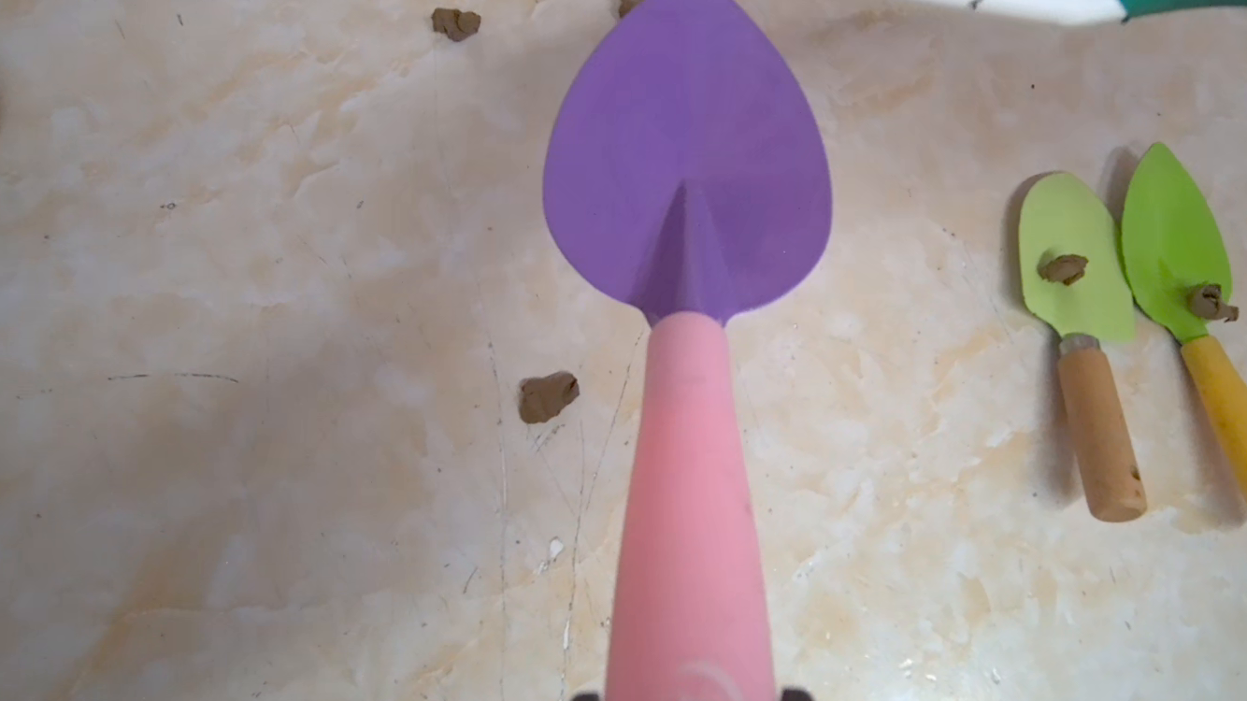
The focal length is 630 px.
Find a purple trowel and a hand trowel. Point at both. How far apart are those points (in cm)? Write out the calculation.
Purple trowel: pixel (685, 163), depth ≈ 15.1 cm
Hand trowel: pixel (1071, 279), depth ≈ 33.9 cm
Gap in the image plane ≈ 20.7 cm
Depth gap = 33.9 − 15.1 = 18.8 cm
Total distance = √(gap in the image plane² + depth gap²) = √(20.7² + 18.8²) = 28.0 cm
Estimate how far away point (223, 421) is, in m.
0.256
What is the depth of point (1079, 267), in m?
0.332
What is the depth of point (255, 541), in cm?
24.6
